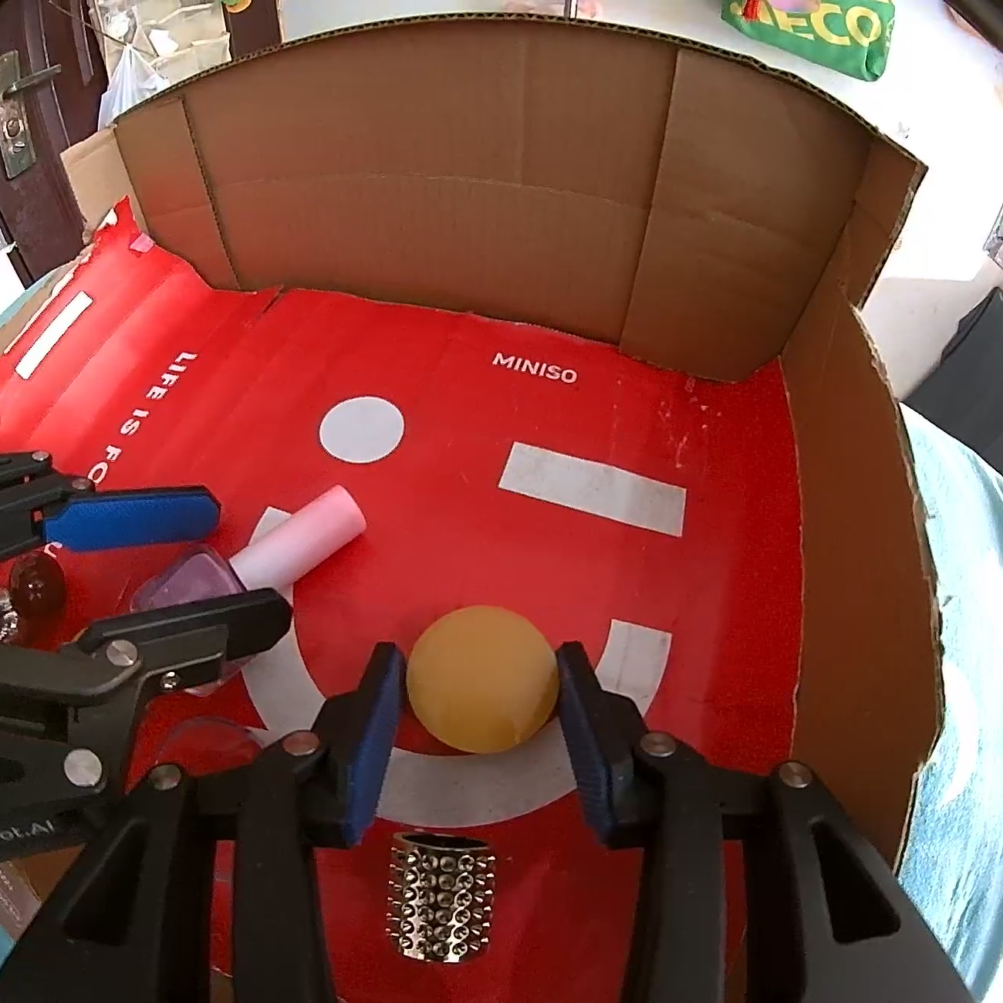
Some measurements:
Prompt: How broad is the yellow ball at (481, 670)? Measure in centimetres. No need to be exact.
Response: Best guess: 4 cm.

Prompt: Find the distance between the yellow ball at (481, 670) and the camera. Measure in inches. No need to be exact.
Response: I'd say 4 in.

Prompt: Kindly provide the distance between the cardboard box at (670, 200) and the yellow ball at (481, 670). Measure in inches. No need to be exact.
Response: The distance is about 6 in.

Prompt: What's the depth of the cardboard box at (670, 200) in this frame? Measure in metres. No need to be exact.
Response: Maybe 0.12 m.

